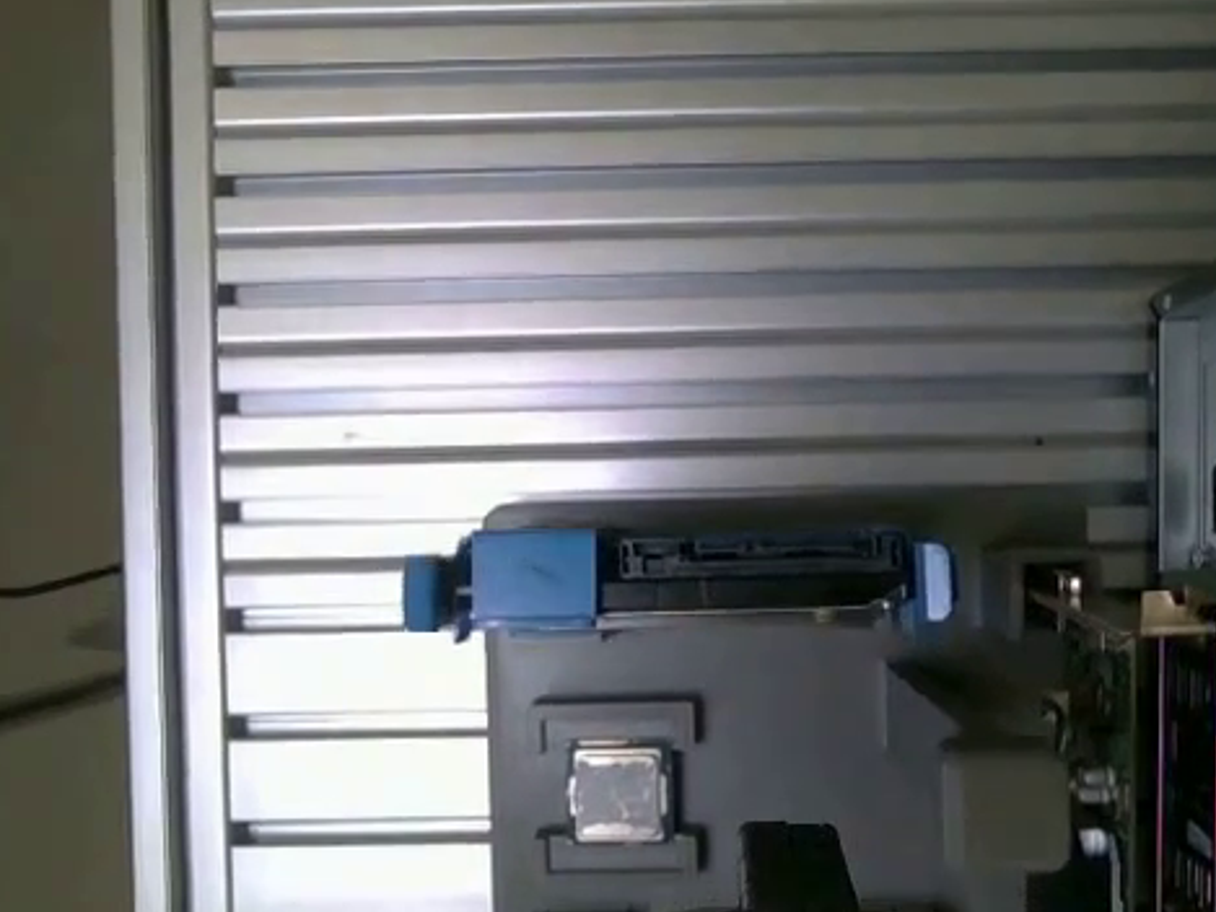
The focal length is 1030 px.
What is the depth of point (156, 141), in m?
0.37
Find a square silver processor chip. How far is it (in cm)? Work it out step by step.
Pixel: (620, 781)
Edges: (569, 794), (667, 794)
Size in the image = 667 - 569 = 98 px
Actual size: about 3.4 cm
Distance = focal length * actual size / size in the image = 1030 * 3.4 / 98 = 35.7 cm
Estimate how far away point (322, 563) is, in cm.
37.3
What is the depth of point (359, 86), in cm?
37.0
